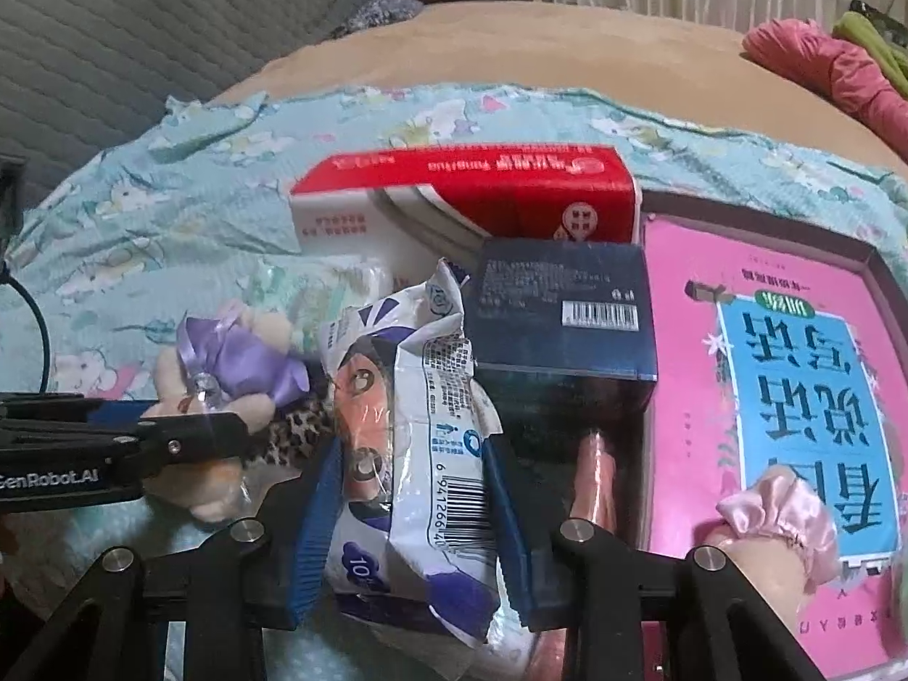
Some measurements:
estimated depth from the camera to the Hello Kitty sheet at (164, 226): 37.0 centimeters
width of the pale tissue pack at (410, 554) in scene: 3.4 centimeters
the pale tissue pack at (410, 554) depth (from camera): 9.1 centimeters
